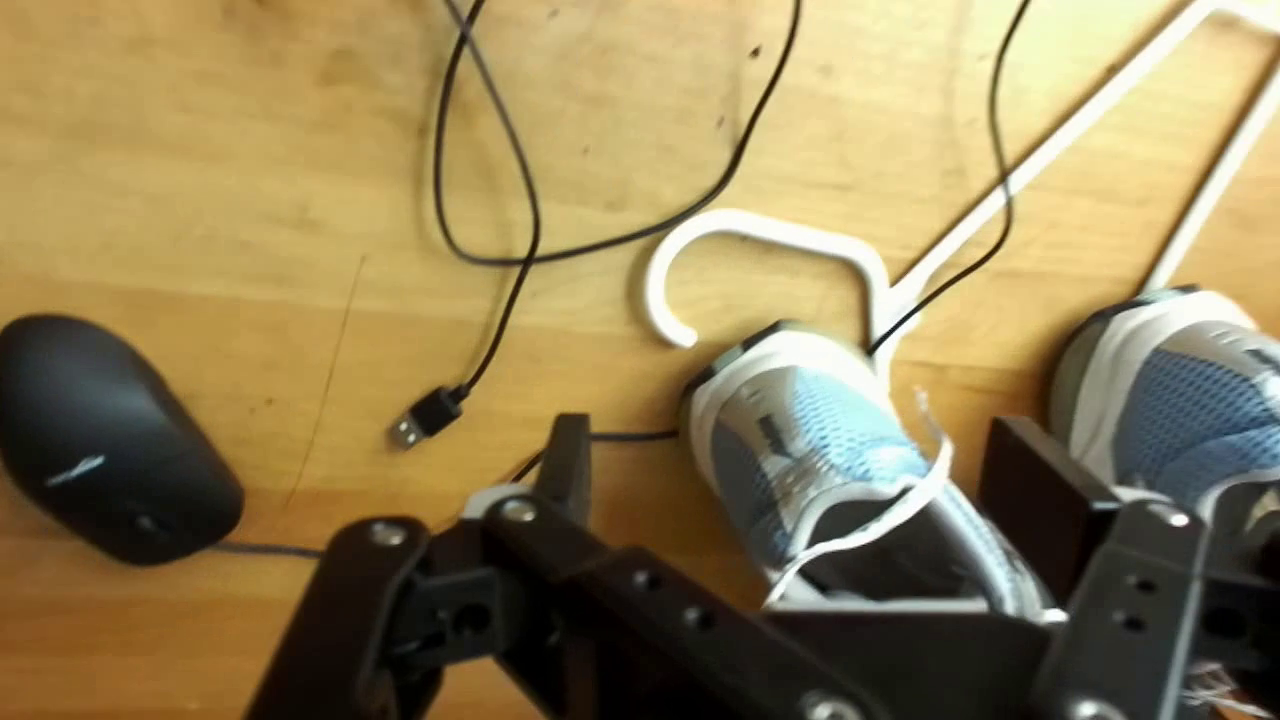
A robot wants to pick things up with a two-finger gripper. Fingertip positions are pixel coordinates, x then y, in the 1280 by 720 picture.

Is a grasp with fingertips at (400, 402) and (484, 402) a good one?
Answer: No

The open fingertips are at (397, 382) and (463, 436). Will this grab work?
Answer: Yes

